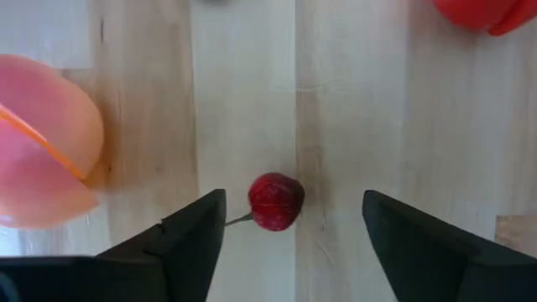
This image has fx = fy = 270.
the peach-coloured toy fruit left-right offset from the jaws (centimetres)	left by 8.1
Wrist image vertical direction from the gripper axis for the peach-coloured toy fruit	up
